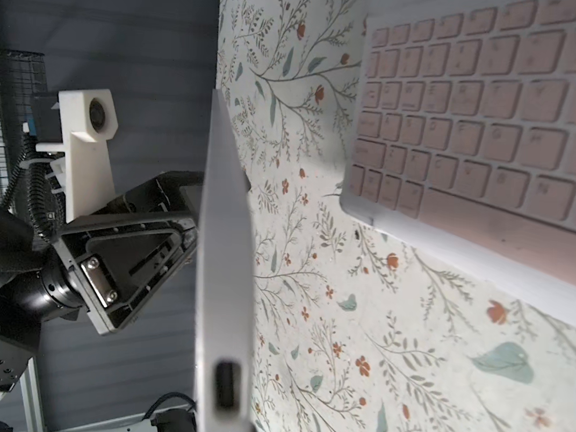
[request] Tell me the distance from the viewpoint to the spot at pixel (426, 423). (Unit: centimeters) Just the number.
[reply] 25.5
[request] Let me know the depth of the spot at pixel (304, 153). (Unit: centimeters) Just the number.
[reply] 38.1
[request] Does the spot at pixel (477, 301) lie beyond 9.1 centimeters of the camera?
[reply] Yes.
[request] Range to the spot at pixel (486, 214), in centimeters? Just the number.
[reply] 19.0
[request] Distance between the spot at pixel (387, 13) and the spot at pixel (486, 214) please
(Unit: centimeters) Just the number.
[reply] 13.0
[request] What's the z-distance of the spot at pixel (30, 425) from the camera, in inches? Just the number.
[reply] 27.1
